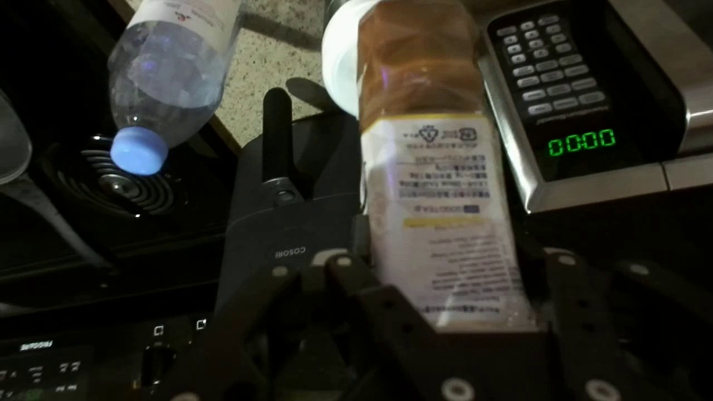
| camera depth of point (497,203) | 6 inches. |
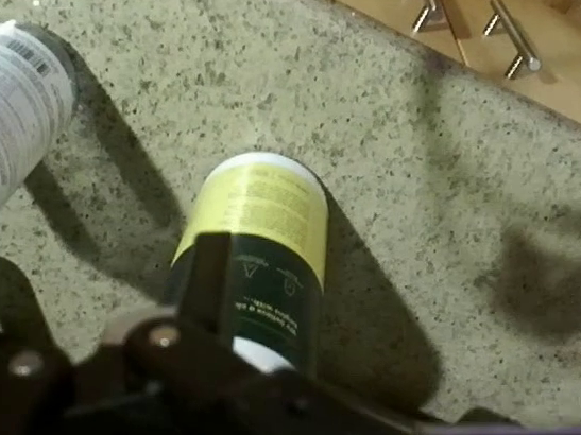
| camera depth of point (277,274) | 15 inches. |
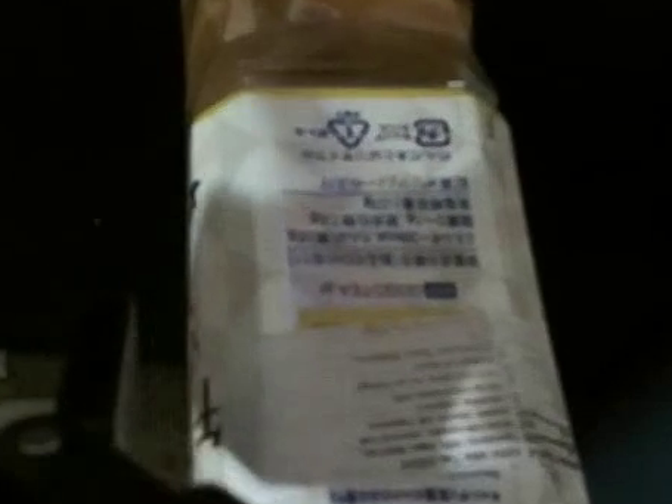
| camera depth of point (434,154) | 7 inches. |
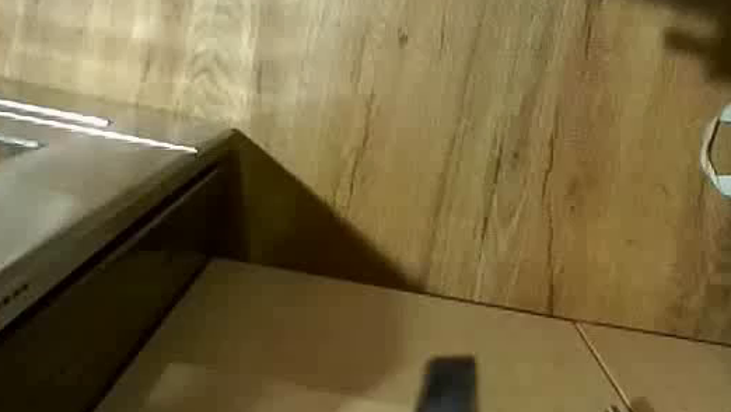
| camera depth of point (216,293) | 42 inches. |
